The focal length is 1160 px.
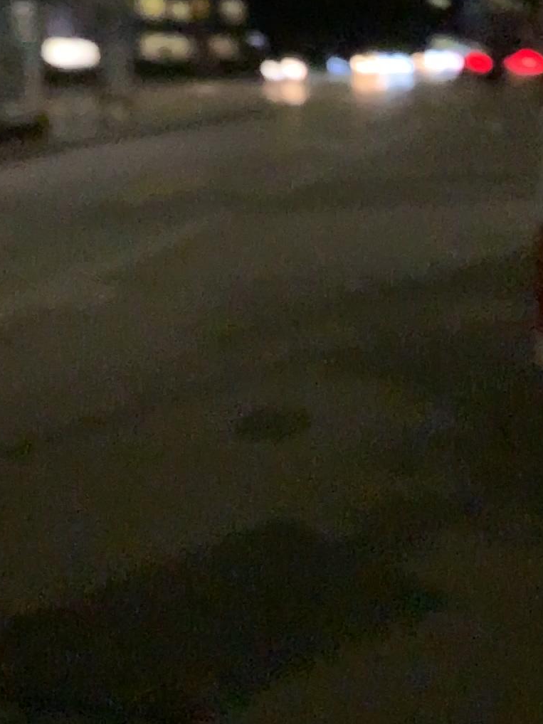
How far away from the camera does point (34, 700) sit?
103 inches

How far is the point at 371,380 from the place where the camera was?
492cm

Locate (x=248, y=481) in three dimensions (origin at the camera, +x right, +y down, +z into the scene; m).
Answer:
(-0.07, 0.38, 3.80)

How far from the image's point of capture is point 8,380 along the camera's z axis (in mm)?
4988

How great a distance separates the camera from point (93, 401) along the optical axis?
4.65m

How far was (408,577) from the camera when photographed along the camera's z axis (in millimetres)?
3105

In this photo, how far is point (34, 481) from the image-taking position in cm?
383

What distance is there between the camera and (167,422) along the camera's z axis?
437cm

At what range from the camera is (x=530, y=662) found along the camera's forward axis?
264 cm

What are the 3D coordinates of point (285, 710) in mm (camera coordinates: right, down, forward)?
(31, 722, 2520)

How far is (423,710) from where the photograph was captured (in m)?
2.48
